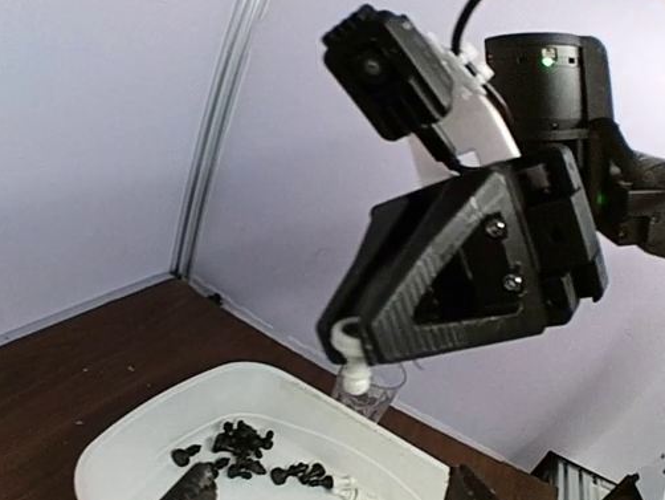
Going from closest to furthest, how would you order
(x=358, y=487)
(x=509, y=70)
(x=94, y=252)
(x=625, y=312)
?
(x=509, y=70), (x=358, y=487), (x=625, y=312), (x=94, y=252)

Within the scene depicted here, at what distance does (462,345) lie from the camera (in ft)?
0.448

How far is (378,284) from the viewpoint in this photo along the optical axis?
0.458ft

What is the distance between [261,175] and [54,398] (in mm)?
450

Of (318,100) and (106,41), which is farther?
(318,100)

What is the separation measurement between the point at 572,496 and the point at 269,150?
703 millimetres

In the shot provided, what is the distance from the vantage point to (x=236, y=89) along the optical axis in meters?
0.690

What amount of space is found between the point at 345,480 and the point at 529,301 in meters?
0.376

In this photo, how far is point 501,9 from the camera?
49.5 cm

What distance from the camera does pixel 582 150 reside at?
0.221 meters

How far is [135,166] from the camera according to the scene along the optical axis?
603mm

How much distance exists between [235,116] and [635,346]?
704 millimetres

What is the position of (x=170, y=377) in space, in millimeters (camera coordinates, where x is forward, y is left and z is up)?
(517, 203, -158)

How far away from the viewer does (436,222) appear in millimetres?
144

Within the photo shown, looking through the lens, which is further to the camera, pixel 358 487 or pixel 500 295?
pixel 358 487

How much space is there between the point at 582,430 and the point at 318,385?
40.7 cm

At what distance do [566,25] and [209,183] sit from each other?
60.3 centimetres

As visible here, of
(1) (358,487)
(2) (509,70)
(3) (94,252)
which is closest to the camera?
(2) (509,70)

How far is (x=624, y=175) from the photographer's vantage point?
0.697ft

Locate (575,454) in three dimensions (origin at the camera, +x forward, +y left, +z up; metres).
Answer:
(0.574, -0.379, -0.315)

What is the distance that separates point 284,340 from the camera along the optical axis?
2.390ft

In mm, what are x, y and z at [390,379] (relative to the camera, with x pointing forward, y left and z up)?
(535, -72, -161)

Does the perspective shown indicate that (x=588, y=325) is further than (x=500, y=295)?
Yes
